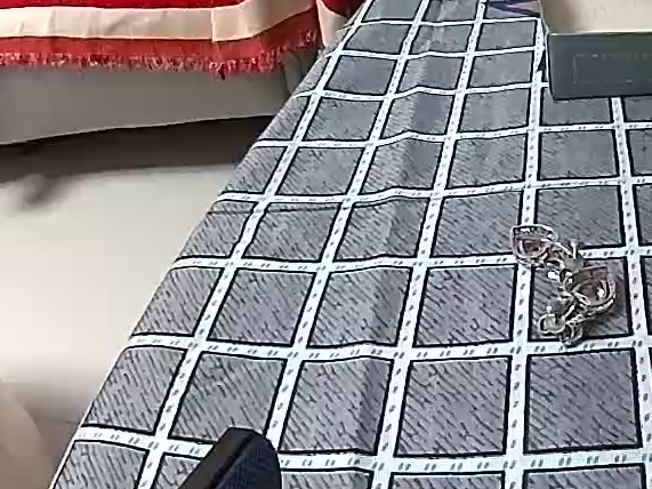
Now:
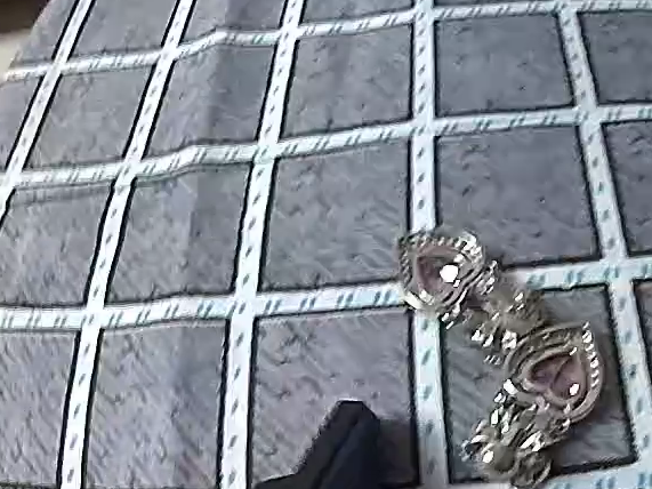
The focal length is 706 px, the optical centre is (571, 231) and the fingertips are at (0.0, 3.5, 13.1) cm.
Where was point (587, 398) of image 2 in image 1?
[607, 302]
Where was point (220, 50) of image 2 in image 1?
[408, 142]
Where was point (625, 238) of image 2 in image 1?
[639, 237]
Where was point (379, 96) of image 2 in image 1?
[505, 170]
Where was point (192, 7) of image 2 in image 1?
[386, 119]
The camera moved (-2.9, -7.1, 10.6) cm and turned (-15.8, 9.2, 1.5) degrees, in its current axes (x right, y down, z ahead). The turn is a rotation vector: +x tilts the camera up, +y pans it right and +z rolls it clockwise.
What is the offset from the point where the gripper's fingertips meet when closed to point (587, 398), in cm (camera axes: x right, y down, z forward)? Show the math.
Match in image 1: (607, 302)
Lens distortion: small
Without the rotation = (607, 302) rotated by (15.8, -9.2, -1.5) degrees = (492, 106)
Parallax in y = 106 - 398 = -292 px
Pixels from centre = 106 - 231 = -125 px
Depth = (focal length * move down - pixels from centre * move ahead) / parallax = (706 * (-7.1) - (-125) * 10.6) / (-292) = (-5012.6 - (-1325)) / (-292) = -3687.6 / (-292) = 12.6 cm
Right of the camera = (x - centre x) * depth / focal length = (587 - 571) * 12.6 / 706 = 0.3 cm
Down from the camera = (y - centre y) * depth / focal length = (398 - 231) * 12.6 / 706 = 3.0 cm
From the fingertips = (right, down, depth) - fingertips = (0.3, 3.0, 12.6) - (0.0, 3.5, 13.1) = (0.3, -0.5, -0.5) cm
If I closed now, would that point be between the fingertips? yes
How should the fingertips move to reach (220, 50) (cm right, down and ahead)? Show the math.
Match in image 1: (408, 142)
Lens distortion: too large to triangulate
Estimated depth ≈ 17.4 cm
Right of the camera ≈ -9.7 cm
Down from the camera ≈ -5.0 cm
From the fingertips = (right, down, depth) - fingertips = (-9.7, -5.0, 17.4) - (0.0, 3.5, 13.1) = (-9.7, -8.5, 4.3) cm
If I closed now, would that point be between the fingertips? no
